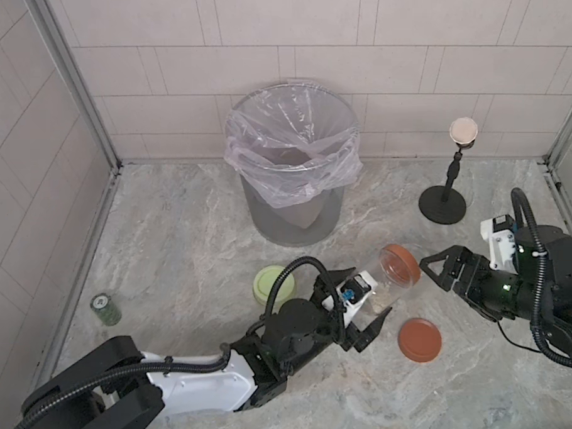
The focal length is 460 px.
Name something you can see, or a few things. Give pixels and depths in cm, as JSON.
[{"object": "black microphone stand", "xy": [432, 198], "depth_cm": 114.9}, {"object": "metal mesh waste bin", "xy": [268, 219], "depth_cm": 107.3}]
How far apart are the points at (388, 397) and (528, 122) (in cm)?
77.1
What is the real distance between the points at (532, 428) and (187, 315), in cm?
67.5
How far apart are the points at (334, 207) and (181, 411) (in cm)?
65.3
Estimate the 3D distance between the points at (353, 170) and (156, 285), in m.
0.489
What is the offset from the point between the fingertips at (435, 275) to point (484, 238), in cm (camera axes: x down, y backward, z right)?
-6.3, 4.1, 6.3
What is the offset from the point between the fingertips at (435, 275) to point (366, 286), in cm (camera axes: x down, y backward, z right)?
0.3, 7.6, -12.1
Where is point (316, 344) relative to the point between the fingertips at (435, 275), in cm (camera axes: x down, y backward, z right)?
9.1, 6.2, -19.3
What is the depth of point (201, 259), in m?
1.031
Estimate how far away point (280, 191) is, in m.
0.882
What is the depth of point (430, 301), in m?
0.965
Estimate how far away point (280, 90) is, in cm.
98.7
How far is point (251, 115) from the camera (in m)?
0.967
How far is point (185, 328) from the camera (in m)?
0.922
